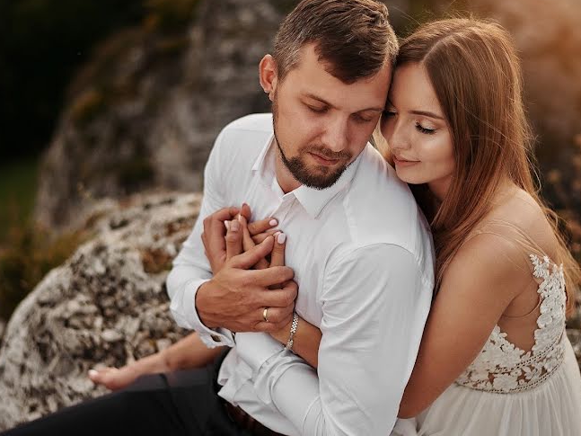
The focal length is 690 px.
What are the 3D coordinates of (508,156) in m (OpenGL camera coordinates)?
(0.77, 0.22, -2.44)

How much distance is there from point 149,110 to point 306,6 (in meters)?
7.82

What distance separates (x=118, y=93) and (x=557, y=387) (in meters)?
8.83

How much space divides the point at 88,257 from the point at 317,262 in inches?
74.0

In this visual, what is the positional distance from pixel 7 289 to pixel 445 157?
332 centimetres

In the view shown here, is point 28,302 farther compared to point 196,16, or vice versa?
point 196,16

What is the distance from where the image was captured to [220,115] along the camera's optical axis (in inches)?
331

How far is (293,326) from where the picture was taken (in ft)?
8.02

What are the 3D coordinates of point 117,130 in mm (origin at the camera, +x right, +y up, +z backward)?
(-2496, 1253, -9961)

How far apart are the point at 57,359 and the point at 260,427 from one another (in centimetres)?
144

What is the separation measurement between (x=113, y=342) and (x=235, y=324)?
4.26 feet

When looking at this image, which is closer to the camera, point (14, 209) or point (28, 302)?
point (28, 302)

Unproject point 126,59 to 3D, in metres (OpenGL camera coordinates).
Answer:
(-2.92, 2.81, -12.33)

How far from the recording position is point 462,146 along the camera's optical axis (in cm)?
237

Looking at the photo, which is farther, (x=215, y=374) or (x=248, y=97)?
(x=248, y=97)

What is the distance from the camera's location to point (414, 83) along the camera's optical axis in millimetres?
2347

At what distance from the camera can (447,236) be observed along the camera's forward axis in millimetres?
2444

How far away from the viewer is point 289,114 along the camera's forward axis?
249 centimetres

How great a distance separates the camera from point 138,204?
4758 millimetres

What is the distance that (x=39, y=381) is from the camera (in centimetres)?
360

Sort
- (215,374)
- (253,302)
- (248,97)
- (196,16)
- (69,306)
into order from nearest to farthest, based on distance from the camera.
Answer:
(253,302)
(215,374)
(69,306)
(248,97)
(196,16)

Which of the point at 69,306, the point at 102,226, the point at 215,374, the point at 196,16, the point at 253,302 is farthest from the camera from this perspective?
the point at 196,16

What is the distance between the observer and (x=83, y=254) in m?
3.85
